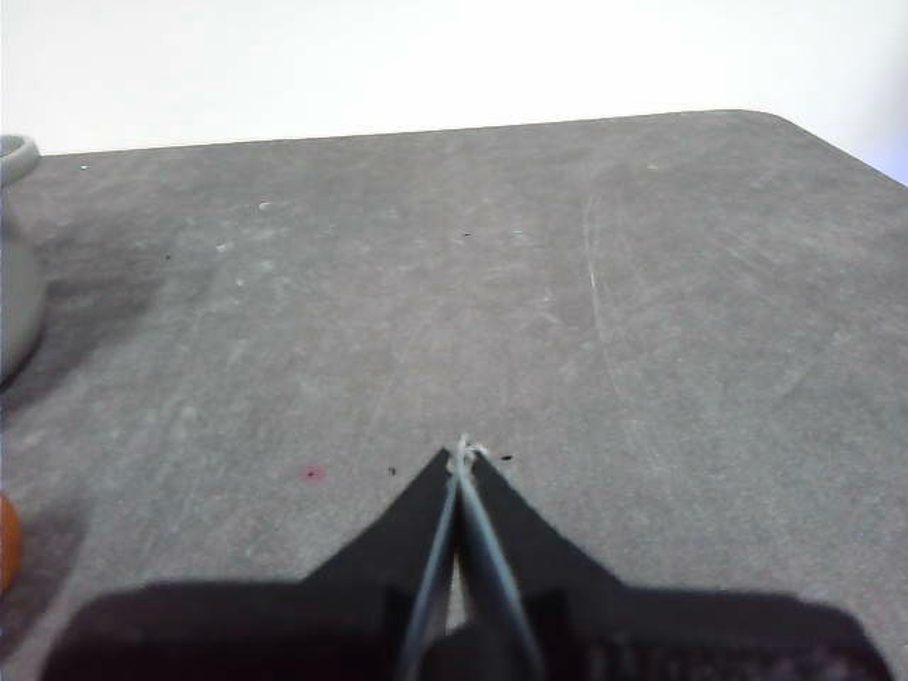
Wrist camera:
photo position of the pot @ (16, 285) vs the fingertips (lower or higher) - Higher.
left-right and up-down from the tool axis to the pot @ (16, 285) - Left by 24.1 cm, down by 2.6 cm.
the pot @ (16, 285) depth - 34.5 cm.
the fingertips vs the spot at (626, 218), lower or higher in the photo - Lower.
